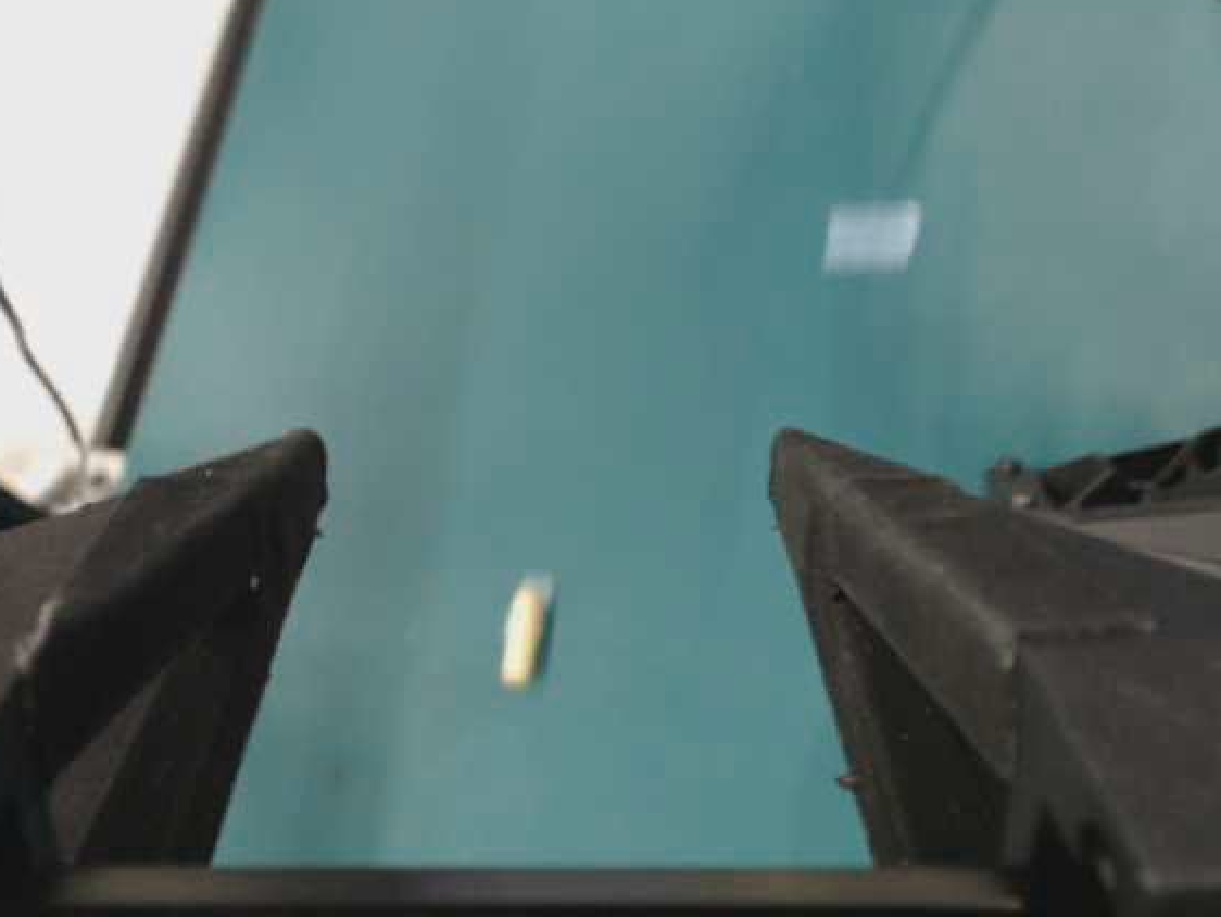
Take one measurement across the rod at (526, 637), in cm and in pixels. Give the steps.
True span ≈ 3.3 cm
Opposite edges: (522, 688), (533, 574)
Span in pixels = √((533 − 522)² + (688 − 574)²) = 115 px
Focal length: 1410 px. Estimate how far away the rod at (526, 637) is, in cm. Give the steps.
Depth = focal length × true span ÷ span in pixels = 1410 × 3.3 ÷ 115 = 40.5 cm
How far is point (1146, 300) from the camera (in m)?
0.412
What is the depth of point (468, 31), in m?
0.474
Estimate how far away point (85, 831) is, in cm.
10.9
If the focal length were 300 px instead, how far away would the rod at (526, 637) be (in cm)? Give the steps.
Depth = focal length × true span ÷ span in pixels = 300 × 3.3 ÷ 115 = 8.6 cm
